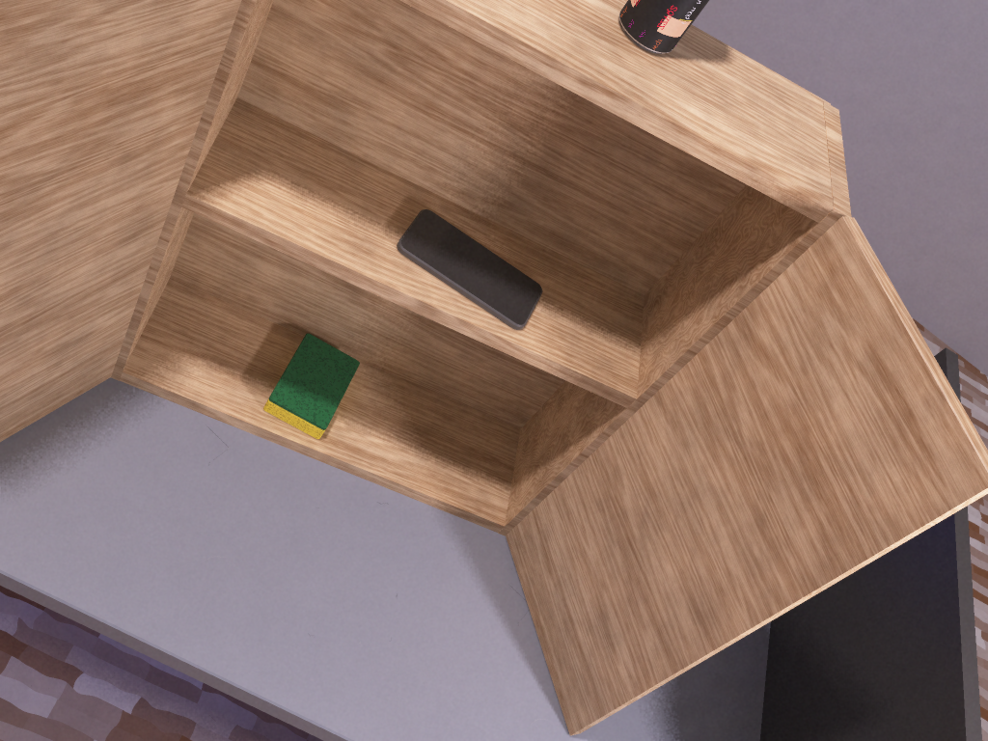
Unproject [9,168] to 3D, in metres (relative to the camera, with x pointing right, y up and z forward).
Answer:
(-0.333, 0.139, 0.726)

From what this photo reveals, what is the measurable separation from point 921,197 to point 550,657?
277.0 cm

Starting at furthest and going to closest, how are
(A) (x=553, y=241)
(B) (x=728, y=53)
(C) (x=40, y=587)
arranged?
(A) (x=553, y=241), (C) (x=40, y=587), (B) (x=728, y=53)

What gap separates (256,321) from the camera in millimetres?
1277

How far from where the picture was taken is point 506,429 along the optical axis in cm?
136.3

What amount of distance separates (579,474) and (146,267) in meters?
0.499

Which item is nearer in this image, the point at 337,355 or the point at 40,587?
the point at 40,587

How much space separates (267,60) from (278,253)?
9.94 inches

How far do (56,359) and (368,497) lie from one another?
1.254 feet

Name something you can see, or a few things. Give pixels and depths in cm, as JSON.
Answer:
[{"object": "sponge", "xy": [312, 386], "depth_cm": 122.7}]

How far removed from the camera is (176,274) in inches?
49.21

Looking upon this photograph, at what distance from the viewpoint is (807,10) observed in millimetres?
3271

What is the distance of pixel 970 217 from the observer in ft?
11.274

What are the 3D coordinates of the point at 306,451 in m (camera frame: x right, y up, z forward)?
(-0.216, -0.093, 1.219)

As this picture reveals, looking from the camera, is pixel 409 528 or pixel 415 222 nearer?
pixel 415 222

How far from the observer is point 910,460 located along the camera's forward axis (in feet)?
2.639

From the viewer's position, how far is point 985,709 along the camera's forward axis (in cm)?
280.6

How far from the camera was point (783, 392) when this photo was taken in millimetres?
911
